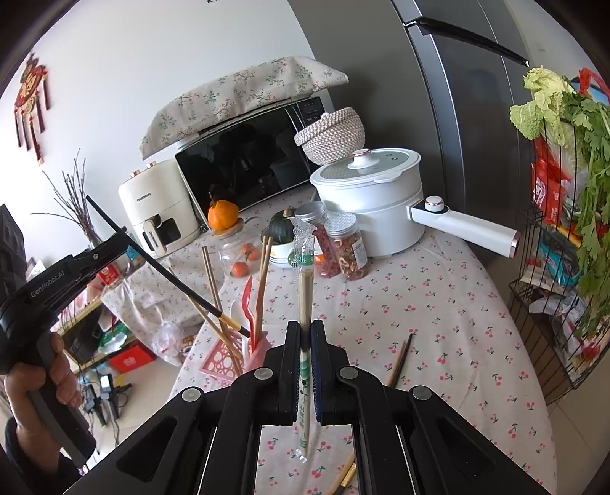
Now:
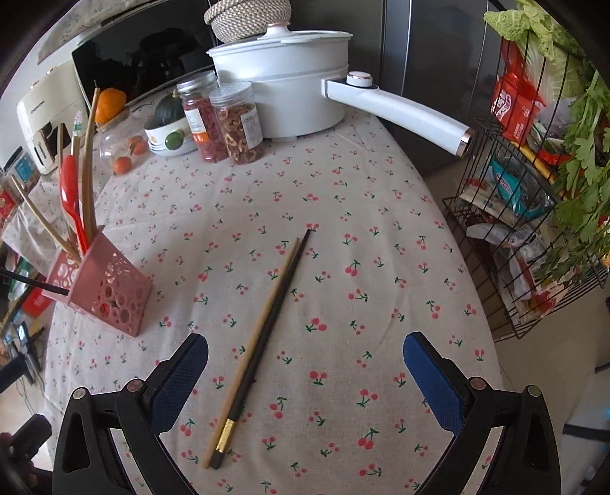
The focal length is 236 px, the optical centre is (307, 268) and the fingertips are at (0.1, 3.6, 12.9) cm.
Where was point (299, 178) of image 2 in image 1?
[400, 292]
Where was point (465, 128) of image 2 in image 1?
[513, 234]
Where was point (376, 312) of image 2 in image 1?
[458, 387]
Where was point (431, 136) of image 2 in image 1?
[490, 246]
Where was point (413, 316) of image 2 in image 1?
[482, 386]
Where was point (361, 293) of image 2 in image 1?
[448, 375]
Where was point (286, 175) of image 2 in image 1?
[389, 290]
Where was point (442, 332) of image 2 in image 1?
[503, 394]
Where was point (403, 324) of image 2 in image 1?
[476, 392]
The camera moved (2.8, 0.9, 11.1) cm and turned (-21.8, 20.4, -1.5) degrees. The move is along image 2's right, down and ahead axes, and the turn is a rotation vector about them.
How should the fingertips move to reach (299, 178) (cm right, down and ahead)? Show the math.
In image 1: (400, 292)
Lens distortion: too large to triangulate
Estimated depth ~ 29.7 cm
Right of the camera ~ -1.0 cm
Down from the camera ~ -12.0 cm
From the fingertips = (right, down, depth) - fingertips = (-1.0, -12.0, 29.7) - (0.1, 3.6, 12.9) = (-1.1, -15.6, 16.8) cm
Between the fingers? no
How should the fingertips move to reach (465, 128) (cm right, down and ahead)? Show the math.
In image 1: (513, 234)
Lens distortion: too large to triangulate
Estimated depth ~ 18.1 cm
Right of the camera ~ 17.5 cm
Down from the camera ~ -15.4 cm
From the fingertips = (right, down, depth) - fingertips = (17.5, -15.4, 18.1) - (0.1, 3.6, 12.9) = (17.4, -19.0, 5.2) cm
Between the fingers? no
